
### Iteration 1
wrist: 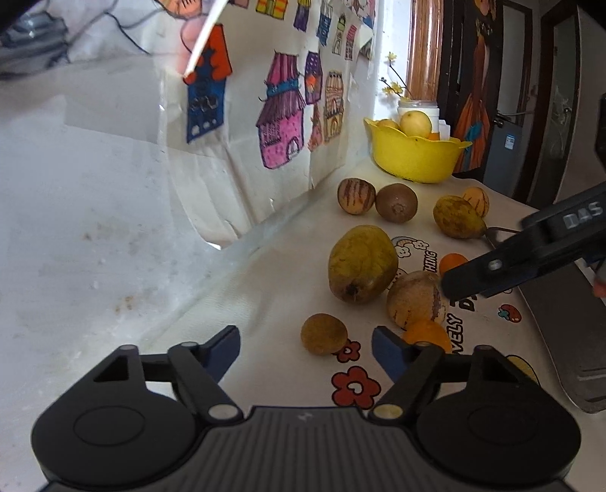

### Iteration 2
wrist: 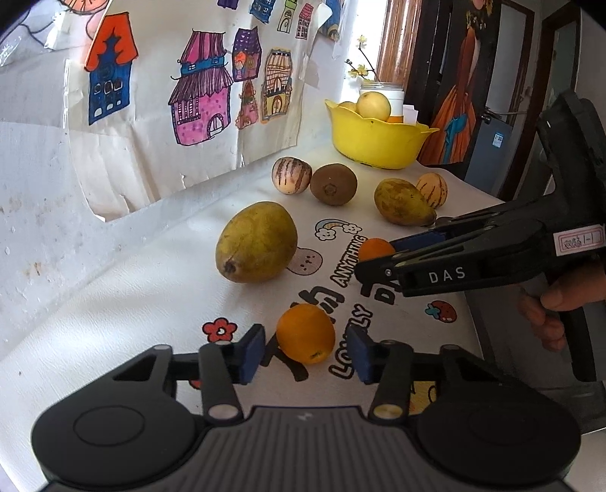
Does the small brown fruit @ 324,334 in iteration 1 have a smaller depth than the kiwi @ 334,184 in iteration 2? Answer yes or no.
Yes
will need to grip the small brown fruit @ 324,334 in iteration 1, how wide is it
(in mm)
30 millimetres
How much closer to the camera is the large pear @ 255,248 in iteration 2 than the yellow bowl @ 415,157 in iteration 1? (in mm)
269 millimetres
